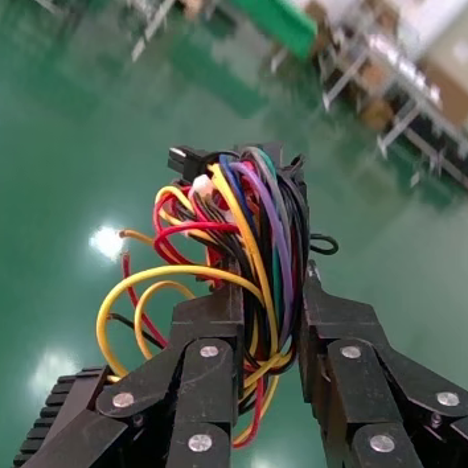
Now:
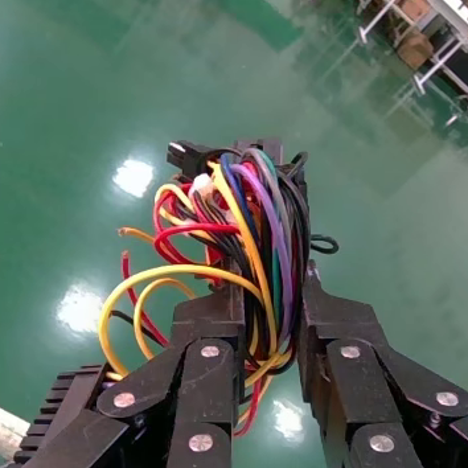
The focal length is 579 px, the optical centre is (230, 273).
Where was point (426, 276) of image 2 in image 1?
[396, 333]
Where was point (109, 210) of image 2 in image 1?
[83, 279]
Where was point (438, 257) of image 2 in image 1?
[407, 313]
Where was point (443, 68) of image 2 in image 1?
[405, 130]
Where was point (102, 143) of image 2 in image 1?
[73, 214]
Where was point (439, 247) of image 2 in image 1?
[408, 304]
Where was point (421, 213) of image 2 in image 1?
[389, 271]
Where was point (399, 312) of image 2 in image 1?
hidden
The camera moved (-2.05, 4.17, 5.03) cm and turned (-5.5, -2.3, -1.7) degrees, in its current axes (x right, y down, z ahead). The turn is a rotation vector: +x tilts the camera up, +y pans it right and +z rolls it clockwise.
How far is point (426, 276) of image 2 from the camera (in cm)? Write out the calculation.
In image 1: (396, 333)
Lens distortion: small
Corrected for the turn = (396, 333) rotated by (5.5, 2.3, 1.7) degrees = (419, 283)
Shift in x = 419 - 426 = -7 px, too small to triangulate
Depth ≈ 353.7 cm
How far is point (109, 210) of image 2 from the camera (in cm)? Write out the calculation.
In image 1: (83, 279)
Lens distortion: small
Corrected for the turn = (83, 279) rotated by (5.5, 2.3, 1.7) degrees = (108, 219)
Shift in y = 219 - 210 = 9 px, too small to triangulate
Depth ≈ 205.8 cm
